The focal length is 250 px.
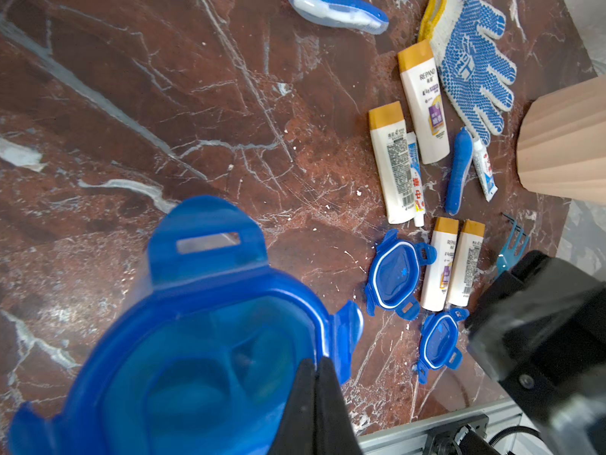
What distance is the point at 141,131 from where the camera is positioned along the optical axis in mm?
183

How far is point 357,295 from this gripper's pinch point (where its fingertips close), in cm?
21.6

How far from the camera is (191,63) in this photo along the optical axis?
18.9cm

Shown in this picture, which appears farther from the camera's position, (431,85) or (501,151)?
(501,151)

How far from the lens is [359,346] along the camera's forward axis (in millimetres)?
317

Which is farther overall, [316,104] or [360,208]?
[360,208]

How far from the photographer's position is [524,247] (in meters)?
0.454

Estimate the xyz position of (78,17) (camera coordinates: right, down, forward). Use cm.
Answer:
(-13.5, -11.9, 16.0)

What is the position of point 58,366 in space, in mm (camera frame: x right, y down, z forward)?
(-167, 89, 182)

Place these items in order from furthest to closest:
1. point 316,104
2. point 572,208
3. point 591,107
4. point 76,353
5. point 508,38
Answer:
point 572,208 > point 508,38 > point 591,107 > point 316,104 > point 76,353

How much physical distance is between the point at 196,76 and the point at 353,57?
0.496ft

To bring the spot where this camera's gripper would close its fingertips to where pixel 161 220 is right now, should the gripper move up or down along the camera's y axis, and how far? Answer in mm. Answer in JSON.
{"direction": "up", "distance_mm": 55}

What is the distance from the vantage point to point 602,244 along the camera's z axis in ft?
1.857

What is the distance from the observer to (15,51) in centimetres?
15.1

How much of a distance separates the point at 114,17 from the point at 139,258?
14.9 centimetres

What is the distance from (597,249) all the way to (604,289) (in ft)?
2.373

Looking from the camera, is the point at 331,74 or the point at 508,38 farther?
the point at 508,38

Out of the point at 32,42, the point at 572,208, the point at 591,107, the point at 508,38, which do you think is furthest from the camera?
the point at 572,208

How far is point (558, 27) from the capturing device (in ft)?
1.384

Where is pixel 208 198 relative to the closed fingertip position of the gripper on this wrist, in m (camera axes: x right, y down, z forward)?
(-0.080, -0.072, 0.113)

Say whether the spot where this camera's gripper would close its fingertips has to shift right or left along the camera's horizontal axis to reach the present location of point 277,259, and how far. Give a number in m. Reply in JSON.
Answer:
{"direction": "left", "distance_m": 0.029}

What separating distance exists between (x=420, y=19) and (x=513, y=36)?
0.209 m

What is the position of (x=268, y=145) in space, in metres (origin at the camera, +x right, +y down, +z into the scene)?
(-0.030, -0.067, 0.224)

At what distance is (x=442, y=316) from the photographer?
379mm

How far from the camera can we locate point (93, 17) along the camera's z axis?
163 mm

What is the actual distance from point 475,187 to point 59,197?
0.472 m

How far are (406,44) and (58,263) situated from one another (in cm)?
36.2
